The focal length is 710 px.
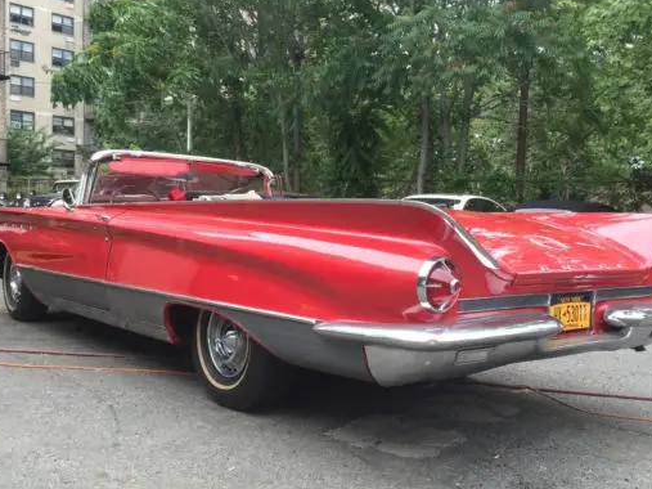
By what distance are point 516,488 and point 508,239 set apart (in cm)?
121

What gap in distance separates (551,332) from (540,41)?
972 cm

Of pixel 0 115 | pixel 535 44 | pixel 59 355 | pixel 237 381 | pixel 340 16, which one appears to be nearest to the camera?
pixel 237 381

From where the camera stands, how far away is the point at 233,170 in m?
6.15

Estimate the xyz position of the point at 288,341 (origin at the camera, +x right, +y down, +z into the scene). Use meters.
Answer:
(-0.18, 0.47, 3.43)

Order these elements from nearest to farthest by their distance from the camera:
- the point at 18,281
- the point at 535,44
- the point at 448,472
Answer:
the point at 448,472 < the point at 18,281 < the point at 535,44

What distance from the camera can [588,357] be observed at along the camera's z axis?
19.0 ft

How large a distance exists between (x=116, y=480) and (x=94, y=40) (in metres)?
15.4

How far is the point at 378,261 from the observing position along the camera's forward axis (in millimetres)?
3114

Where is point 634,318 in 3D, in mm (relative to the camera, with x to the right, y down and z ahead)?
(1581, 379, 3596)

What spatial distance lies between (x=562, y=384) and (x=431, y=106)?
1201 cm

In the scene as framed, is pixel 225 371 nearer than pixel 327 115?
Yes

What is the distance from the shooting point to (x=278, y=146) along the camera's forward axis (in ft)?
66.9

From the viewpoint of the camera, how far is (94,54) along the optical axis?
16.2 metres

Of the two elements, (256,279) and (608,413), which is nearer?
(256,279)

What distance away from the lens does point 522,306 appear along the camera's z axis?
331 centimetres

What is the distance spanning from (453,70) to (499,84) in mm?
5780

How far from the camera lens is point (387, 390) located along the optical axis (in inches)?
179

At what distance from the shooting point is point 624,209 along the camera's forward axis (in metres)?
15.1

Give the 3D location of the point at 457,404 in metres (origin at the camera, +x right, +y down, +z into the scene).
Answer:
(0.80, 0.97, 4.30)

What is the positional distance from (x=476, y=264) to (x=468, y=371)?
478 mm

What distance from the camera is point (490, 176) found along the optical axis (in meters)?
15.9

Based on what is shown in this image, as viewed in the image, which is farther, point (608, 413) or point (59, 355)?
point (59, 355)
